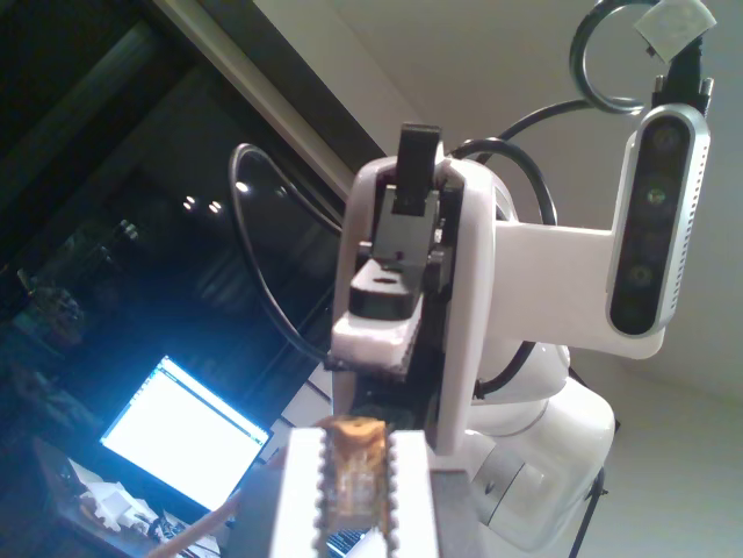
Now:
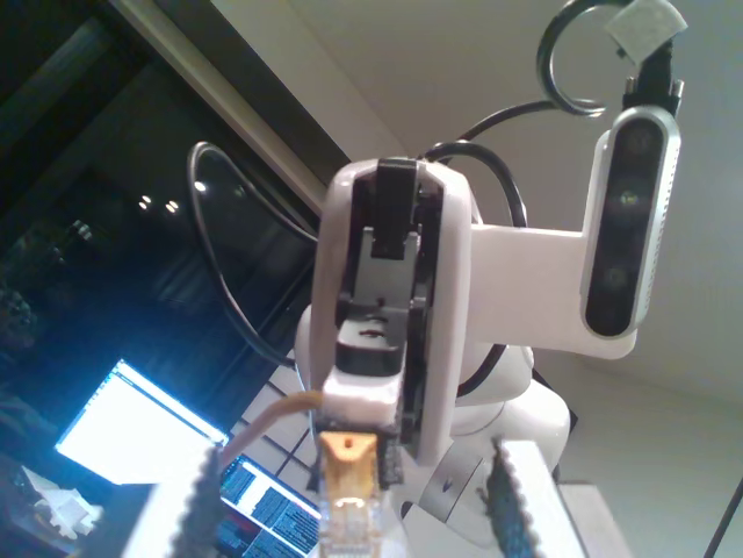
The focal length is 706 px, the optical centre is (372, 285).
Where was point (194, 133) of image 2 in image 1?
[237, 134]
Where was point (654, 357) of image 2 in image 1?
[700, 363]
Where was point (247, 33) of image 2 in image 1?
[291, 35]
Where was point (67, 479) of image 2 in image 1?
[112, 472]
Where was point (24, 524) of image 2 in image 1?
[71, 515]
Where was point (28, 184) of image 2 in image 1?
[77, 184]
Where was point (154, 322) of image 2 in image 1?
[197, 320]
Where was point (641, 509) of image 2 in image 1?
[685, 518]
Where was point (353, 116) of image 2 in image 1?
[394, 117]
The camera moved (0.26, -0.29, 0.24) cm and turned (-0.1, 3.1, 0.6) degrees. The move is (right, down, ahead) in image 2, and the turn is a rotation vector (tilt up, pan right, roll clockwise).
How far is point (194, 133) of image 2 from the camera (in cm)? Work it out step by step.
In image 1: (237, 134)
Lens distortion: small
Corrected for the turn = (237, 134) rotated by (0.1, -3.1, -0.6) degrees = (195, 133)
Shift in x = 195 − 194 = 1 px, too small to triangulate
Estimated depth ≈ 250.0 cm
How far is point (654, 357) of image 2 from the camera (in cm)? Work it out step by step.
In image 1: (700, 363)
Lens distortion: small
Corrected for the turn = (700, 363) rotated by (0.1, -3.1, -0.6) degrees = (655, 357)
Shift in x = 655 − 654 = 1 px, too small to triangulate
Estimated depth ≈ 295.0 cm
